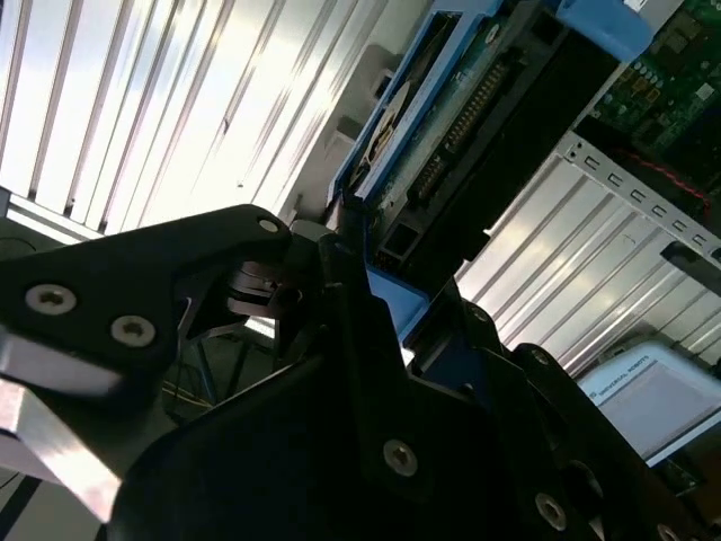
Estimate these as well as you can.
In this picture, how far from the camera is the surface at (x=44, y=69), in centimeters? The camera is 43.3 cm from the surface at (x=44, y=69).
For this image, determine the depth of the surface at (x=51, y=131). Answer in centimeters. 46.4 cm.
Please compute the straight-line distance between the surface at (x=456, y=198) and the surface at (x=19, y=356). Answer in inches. ~4.0 in
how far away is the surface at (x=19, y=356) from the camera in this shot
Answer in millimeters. Maybe 63 mm.
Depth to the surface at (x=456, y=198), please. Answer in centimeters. That's 12.3 cm.
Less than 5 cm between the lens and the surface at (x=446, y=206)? nope
